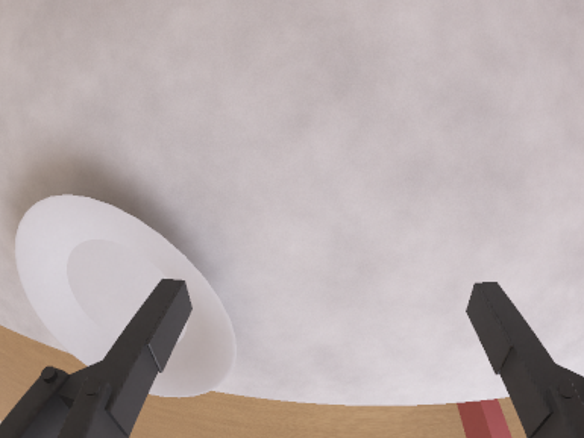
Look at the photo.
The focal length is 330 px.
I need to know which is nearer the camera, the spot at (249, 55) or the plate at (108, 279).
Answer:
the spot at (249, 55)
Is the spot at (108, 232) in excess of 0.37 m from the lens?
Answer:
no
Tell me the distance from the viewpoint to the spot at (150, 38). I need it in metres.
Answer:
0.136 m
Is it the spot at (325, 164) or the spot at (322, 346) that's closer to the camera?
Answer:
the spot at (325, 164)
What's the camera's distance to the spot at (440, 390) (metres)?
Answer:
0.236 m
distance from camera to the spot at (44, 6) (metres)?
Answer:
0.127 m
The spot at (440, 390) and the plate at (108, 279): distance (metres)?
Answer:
0.275 m
